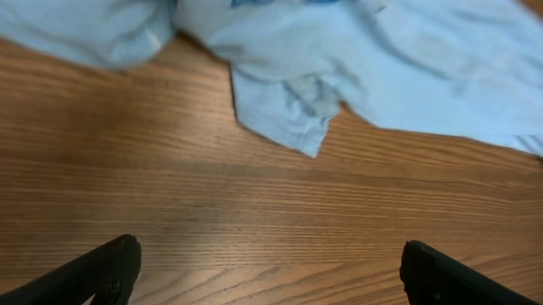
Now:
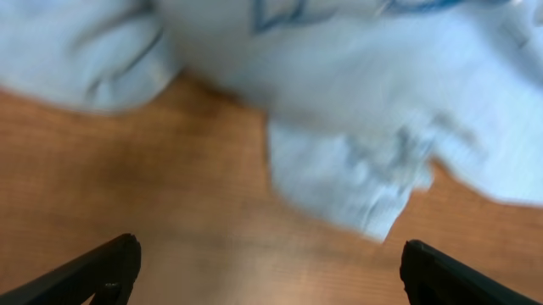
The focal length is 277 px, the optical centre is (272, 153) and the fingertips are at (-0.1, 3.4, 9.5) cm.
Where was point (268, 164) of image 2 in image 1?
[235, 104]
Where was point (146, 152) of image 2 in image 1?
[145, 98]
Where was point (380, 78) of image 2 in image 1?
[302, 39]
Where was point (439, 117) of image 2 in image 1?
[338, 67]
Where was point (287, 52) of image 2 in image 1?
[249, 21]
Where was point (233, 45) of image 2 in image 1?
[219, 12]
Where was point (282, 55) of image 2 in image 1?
[246, 23]
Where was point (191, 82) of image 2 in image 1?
[179, 45]
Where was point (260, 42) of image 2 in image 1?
[233, 15]
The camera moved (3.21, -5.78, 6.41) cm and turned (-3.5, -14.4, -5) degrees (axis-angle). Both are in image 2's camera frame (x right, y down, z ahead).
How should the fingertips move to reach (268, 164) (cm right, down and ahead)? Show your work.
Same point in image 1: (235, 104)
Lens distortion: small
Without the rotation = (235, 104) rotated by (3.5, 14.4, 5) degrees = (310, 86)
Parallax in y = 86 - 164 = -78 px
Pixels from centre = 86 - 153 = -67 px
Depth = (focal length * move down - pixels from centre * move ahead) / parallax = (277 * (-5.78) - (-67) * 6.41) / (-78) = (-1601.06 - (-429.47)) / (-78) = -1171.59 / (-78) = 15.0 cm
Right of the camera = (x - centre x) * depth / focal length = (268 - 272) * 15.0 / 277 = -0.2 cm
Down from the camera = (y - centre y) * depth / focal length = (164 - 153) * 15.0 / 277 = 0.6 cm
From the fingertips = (right, down, depth) - fingertips = (-0.2, 0.6, 15.0) - (-0.1, 3.4, 9.5) = (-0.1, -2.8, 5.5) cm
Between the fingers? no
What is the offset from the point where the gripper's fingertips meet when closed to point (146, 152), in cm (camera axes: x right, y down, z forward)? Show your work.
Same point in image 1: (145, 98)
Lens distortion: small
Without the rotation = (145, 98) rotated by (3.5, 14.4, 5) degrees = (226, 78)
Parallax in x = 226 - 146 = 80 px
Pixels from centre = 226 - 272 = -46 px
Depth = (focal length * move right - pixels from centre * move ahead) / parallax = (277 * 3.21 - (-46) * 6.41) / 80 = (889.17 - (-294.86)) / 80 = 1184.03 / 80 = 14.8 cm
Right of the camera = (x - centre x) * depth / focal length = (146 - 272) * 14.8 / 277 = -6.7 cm
Down from the camera = (y - centre y) * depth / focal length = (152 - 153) * 14.8 / 277 = -0.1 cm
From the fingertips = (right, down, depth) - fingertips = (-6.7, -0.1, 14.8) - (-0.1, 3.4, 9.5) = (-6.6, -3.5, 5.3) cm
Between the fingers? no
